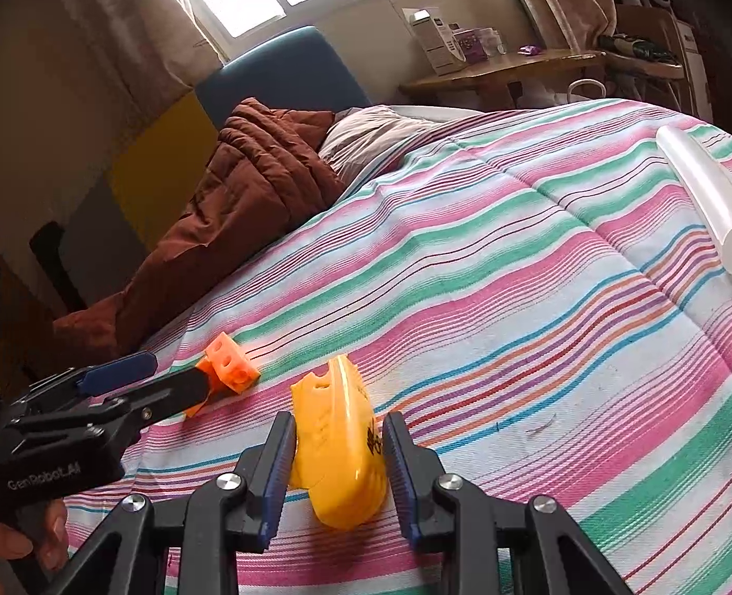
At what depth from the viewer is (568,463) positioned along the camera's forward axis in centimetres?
7.9

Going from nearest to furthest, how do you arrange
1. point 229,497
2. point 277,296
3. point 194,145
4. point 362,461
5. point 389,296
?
point 229,497 < point 362,461 < point 389,296 < point 277,296 < point 194,145

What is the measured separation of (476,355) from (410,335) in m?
0.04

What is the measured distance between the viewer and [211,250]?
1.015 feet

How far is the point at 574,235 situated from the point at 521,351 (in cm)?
8.3

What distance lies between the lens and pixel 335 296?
0.21 m

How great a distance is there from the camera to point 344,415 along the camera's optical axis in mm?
107

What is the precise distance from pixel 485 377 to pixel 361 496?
0.219ft

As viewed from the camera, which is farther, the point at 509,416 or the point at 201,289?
the point at 201,289

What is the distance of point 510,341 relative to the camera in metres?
0.13

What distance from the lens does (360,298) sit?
194 millimetres

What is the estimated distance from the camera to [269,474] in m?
0.07

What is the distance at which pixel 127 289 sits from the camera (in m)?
0.31

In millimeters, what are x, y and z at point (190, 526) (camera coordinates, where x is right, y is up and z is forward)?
(-38, -49, 49)

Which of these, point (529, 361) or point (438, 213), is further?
point (438, 213)

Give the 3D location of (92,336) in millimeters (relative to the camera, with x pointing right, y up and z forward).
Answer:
(-349, -39, 299)

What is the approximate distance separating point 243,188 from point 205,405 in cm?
25.2

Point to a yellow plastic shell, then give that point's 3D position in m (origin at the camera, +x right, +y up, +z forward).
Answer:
[340, 441], at (-0.008, -0.048, 0.100)
